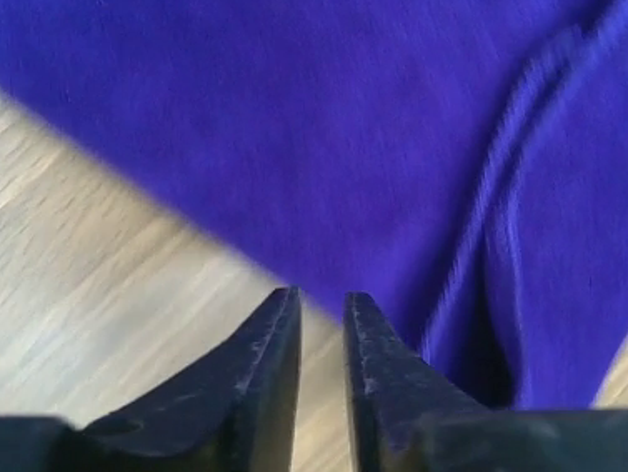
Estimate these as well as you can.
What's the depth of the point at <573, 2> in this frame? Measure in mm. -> 186 mm
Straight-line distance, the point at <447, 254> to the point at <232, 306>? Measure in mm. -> 67 mm
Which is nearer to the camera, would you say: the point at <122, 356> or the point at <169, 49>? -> the point at <169, 49>
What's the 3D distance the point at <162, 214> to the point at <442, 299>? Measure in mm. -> 89 mm
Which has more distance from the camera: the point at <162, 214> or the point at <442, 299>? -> the point at <442, 299>
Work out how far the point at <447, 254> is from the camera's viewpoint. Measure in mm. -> 200 mm
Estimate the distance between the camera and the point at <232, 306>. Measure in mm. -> 188 mm
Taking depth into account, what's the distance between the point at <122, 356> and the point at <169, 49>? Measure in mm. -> 84 mm
